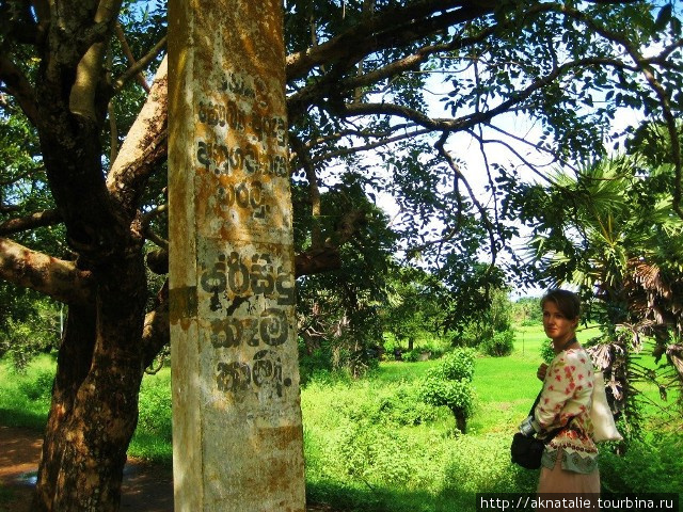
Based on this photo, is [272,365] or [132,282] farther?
[132,282]

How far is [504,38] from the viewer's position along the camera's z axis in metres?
6.06

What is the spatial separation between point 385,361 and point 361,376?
13553 mm

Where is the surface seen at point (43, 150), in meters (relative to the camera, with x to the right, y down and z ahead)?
(-1.50, -0.53, 3.47)

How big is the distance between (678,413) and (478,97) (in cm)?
665

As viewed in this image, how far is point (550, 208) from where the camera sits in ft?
21.5

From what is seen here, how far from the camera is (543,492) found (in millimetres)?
2961

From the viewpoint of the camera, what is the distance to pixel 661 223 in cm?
903

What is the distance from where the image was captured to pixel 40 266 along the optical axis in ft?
15.5

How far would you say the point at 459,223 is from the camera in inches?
294

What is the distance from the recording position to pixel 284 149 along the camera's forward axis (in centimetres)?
296

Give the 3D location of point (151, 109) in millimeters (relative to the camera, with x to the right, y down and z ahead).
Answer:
(-1348, -1038, 4891)

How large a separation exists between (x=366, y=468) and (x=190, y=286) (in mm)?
9311

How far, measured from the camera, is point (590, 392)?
293 cm

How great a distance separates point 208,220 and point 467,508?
7.03 m

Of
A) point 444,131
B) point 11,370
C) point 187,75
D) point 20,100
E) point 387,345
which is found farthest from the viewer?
point 387,345

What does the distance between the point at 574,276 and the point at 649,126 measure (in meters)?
3.51

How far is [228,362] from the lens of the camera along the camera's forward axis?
2.60 metres

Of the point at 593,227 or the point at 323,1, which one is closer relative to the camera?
the point at 323,1

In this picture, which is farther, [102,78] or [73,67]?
[102,78]

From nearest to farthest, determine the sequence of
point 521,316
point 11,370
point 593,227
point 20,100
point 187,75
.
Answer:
1. point 187,75
2. point 20,100
3. point 593,227
4. point 11,370
5. point 521,316

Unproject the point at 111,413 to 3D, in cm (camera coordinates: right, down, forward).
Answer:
(-155, 106, 466)

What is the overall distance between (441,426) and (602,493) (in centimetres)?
1141
